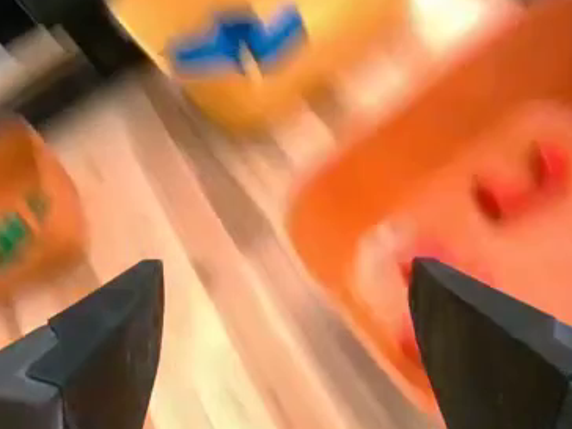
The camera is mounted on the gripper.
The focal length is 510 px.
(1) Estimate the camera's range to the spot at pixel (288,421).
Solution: 38.1 centimeters.
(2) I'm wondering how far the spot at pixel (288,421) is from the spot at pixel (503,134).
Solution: 28.5 centimeters.
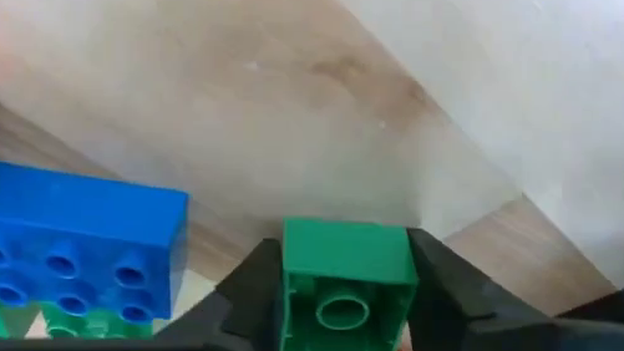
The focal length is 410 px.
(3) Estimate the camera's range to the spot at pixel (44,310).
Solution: 10.8 centimeters.
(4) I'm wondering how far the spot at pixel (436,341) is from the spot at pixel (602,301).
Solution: 9.3 centimeters.
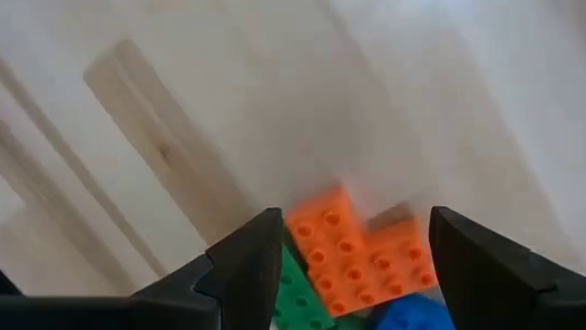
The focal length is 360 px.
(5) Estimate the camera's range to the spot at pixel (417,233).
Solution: 17.8 centimeters.
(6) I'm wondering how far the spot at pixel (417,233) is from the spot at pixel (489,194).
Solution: 4.5 centimeters.
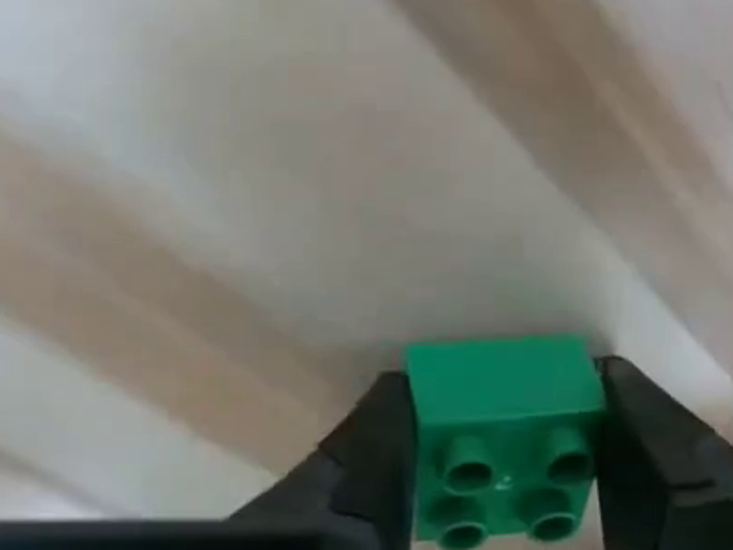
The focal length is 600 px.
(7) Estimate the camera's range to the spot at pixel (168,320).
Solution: 11.0 centimeters.
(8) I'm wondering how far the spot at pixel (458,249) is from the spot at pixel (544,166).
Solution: 1.9 centimeters.
